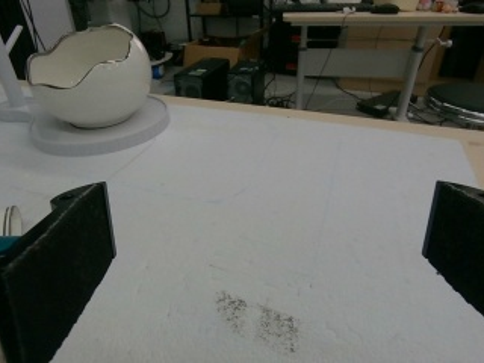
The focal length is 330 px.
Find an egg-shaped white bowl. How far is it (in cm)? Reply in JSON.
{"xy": [89, 76], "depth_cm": 32.6}
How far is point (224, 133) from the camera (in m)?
0.39
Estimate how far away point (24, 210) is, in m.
0.28
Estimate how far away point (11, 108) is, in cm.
44.9
